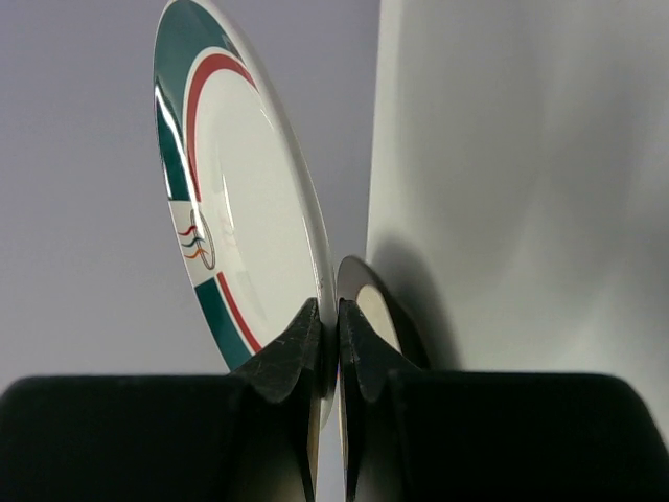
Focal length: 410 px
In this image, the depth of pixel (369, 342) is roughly 98 mm.
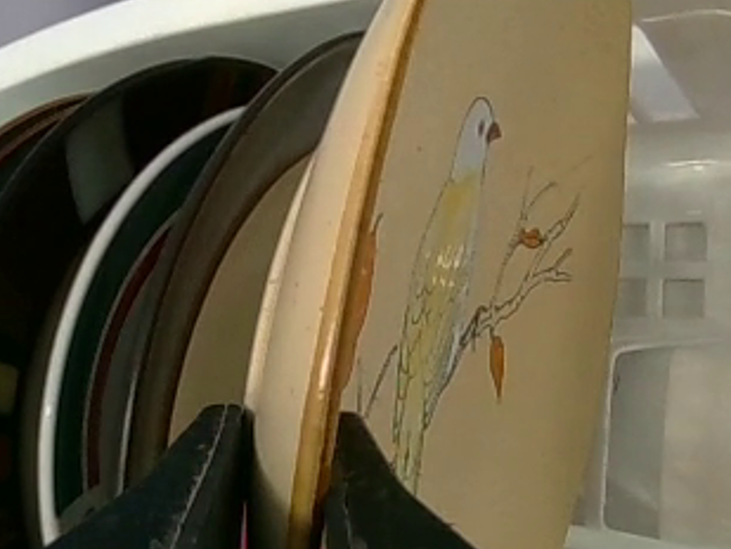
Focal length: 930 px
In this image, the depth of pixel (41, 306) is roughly 225 mm.
